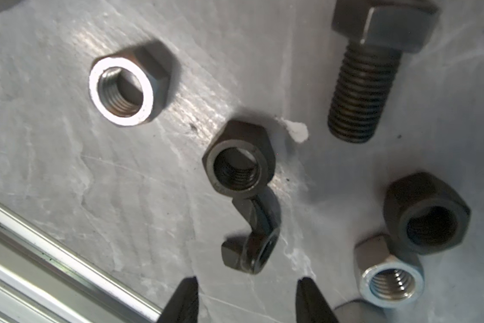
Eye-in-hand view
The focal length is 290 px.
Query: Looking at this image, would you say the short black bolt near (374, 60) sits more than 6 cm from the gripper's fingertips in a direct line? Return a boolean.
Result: True
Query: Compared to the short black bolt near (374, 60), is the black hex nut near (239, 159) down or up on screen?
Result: Down
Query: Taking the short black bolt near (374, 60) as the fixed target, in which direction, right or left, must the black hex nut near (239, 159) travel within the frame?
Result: Right
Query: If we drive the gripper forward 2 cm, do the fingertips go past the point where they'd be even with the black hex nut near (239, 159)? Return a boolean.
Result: False
